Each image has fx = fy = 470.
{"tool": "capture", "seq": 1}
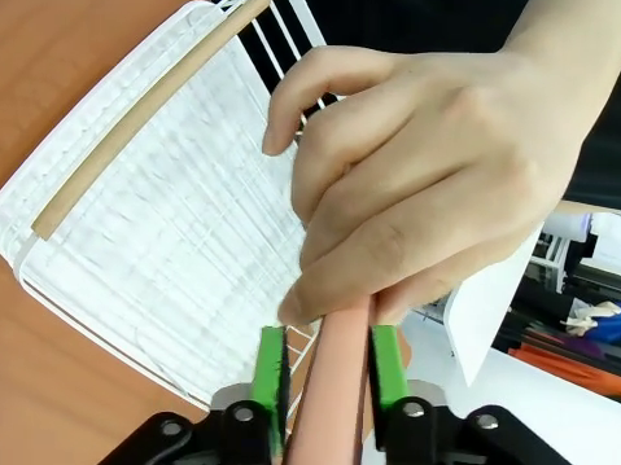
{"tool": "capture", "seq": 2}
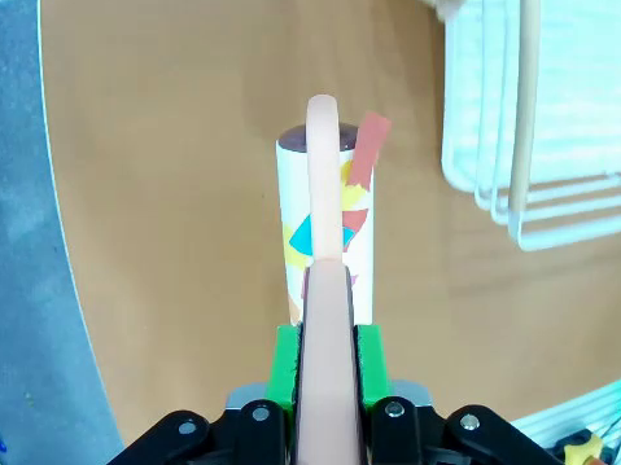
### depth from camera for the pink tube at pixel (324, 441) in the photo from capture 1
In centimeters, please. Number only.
10.5

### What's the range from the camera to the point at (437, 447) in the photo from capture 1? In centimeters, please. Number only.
10.0

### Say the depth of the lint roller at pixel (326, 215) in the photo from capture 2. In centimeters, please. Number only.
15.3

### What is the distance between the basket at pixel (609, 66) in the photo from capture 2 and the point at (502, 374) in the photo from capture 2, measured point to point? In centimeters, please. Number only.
39.6

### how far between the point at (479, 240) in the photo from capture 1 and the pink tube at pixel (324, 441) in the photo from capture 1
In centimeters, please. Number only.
9.4

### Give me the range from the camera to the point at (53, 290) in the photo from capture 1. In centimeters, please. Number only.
39.0

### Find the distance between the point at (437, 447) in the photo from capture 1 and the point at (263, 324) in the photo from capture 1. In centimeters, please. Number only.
54.7

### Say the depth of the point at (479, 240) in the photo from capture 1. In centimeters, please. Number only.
16.2

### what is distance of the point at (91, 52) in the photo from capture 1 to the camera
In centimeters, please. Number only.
36.5

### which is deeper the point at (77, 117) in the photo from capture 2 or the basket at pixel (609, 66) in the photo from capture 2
basket at pixel (609, 66) in the photo from capture 2

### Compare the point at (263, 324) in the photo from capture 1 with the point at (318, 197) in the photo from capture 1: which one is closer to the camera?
point at (318, 197) in the photo from capture 1

